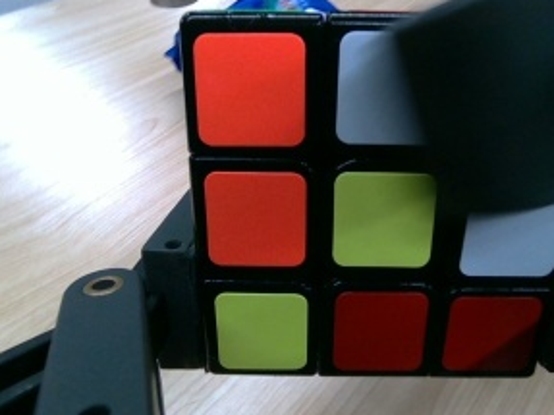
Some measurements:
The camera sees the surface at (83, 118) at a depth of 11.5 inches.
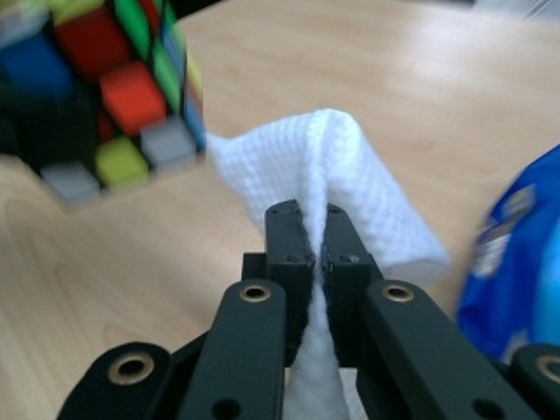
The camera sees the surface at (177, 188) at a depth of 10.3 inches.
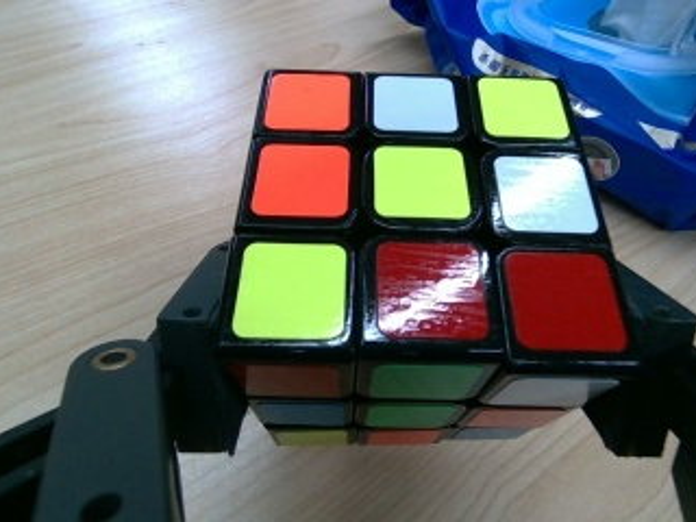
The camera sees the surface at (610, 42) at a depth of 7.7 inches.
